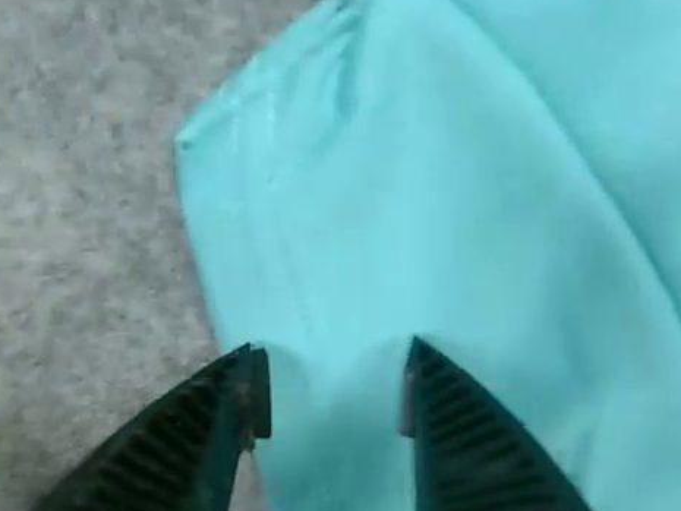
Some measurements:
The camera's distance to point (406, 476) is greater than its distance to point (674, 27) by 2.9 cm.
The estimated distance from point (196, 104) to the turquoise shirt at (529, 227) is 6.3 cm.
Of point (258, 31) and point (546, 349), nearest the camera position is point (258, 31).
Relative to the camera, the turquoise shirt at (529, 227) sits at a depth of 12.3 cm.
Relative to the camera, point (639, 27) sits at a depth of 11.2 cm.
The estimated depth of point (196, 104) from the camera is 11.4 cm.
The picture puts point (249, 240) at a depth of 12.5 cm.
